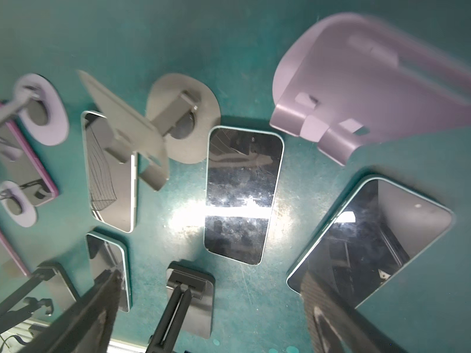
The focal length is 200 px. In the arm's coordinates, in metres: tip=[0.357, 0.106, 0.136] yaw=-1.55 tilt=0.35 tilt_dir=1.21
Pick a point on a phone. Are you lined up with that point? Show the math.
Phone: at (245, 153)
Going straight down, the gripper lands at: (247, 182)
Error right in the image ≈ -0.004 m
Error up in the image ≈ 0.029 m
Image right, in the arm's axes = (cos(yaw), sin(yaw)) = (cos(-1.55), sin(-1.55)) = (0.021, -1.000)
Image up, in the arm's axes = (-sin(yaw), cos(yaw)) = (1.000, 0.021)
Move = error right * image right + error up * image up = -0.004 * (0.021, -1.000) + 0.029 * (1.000, 0.021) = (0.029, 0.005) m
Target = tip + move = (0.357, 0.106) + (0.029, 0.005) = (0.386, 0.111) m
Length of the move = sqrt(0.029^2 + 0.005^2) = 0.029 m
Lined up (within 0.02 m)? 0.029 >= 0.02, so no
